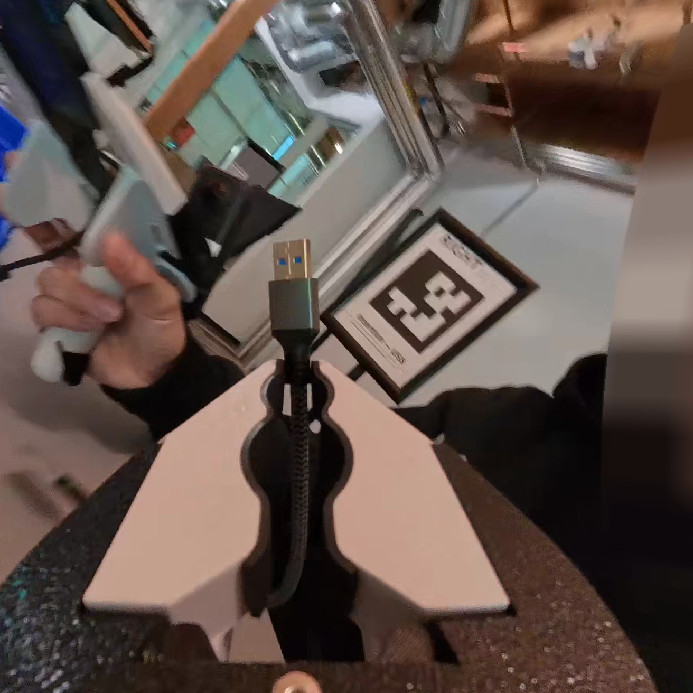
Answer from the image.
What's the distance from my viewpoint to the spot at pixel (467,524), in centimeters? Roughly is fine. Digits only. 8
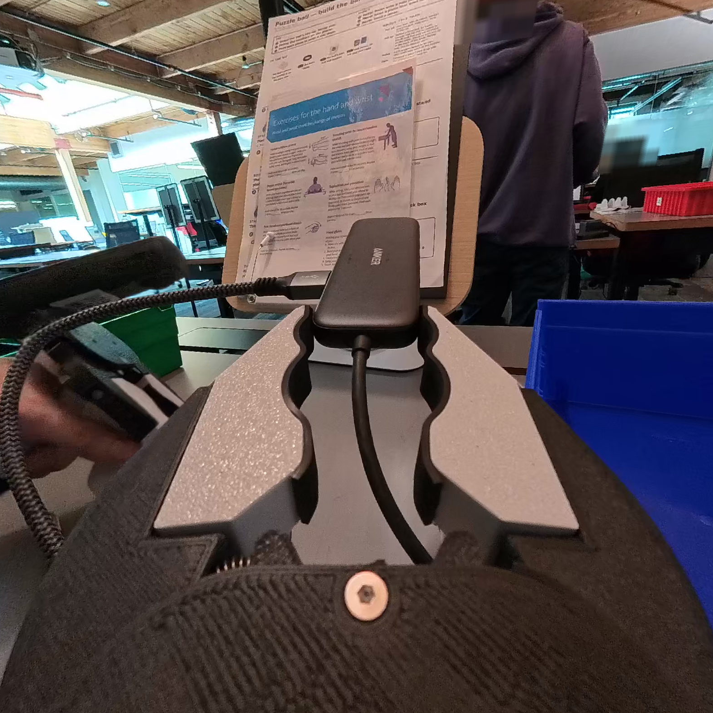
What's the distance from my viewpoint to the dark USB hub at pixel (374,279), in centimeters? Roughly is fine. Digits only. 15
